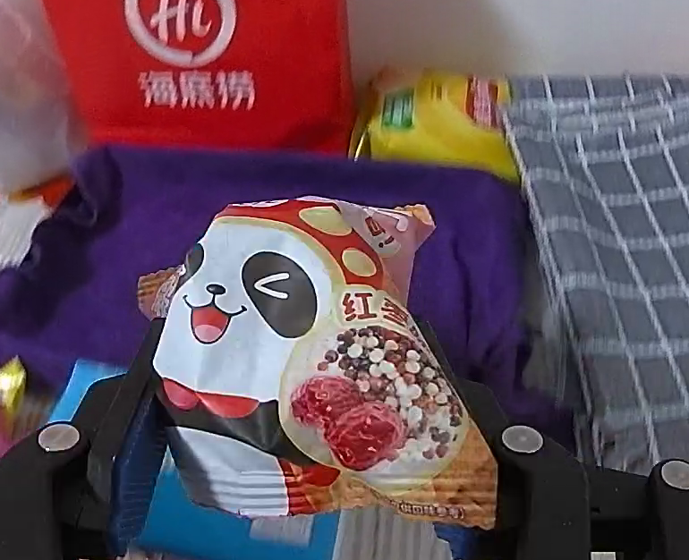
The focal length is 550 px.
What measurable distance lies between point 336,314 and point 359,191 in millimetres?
333

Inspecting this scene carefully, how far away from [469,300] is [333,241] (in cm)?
26.4

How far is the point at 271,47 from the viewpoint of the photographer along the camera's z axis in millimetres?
350

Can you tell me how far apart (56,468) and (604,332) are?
0.286 metres

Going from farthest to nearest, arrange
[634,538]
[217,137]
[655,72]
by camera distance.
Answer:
[655,72], [217,137], [634,538]

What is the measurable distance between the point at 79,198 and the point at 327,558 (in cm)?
33.0

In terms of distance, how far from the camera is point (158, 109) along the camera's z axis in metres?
0.401

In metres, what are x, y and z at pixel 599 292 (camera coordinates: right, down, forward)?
(0.149, 0.011, 0.299)

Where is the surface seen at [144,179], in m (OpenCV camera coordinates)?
(-0.165, -0.081, 0.429)

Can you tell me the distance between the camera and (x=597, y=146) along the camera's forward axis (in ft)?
1.294

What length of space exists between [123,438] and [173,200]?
377mm

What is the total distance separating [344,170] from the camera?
1.334 feet

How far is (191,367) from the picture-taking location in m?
0.086

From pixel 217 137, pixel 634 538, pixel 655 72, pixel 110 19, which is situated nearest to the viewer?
pixel 634 538

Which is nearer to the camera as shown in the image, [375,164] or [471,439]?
[471,439]

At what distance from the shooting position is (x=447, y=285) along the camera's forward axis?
1.185 feet

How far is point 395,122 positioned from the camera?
0.418 meters

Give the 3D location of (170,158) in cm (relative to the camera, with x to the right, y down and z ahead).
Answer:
(-14.0, -9.6, 42.2)

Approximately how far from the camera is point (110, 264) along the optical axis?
38.6 centimetres

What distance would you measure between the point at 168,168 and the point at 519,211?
10.82 inches

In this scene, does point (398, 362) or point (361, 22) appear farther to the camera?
point (361, 22)

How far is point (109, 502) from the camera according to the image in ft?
0.222

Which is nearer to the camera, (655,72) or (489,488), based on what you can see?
(489,488)
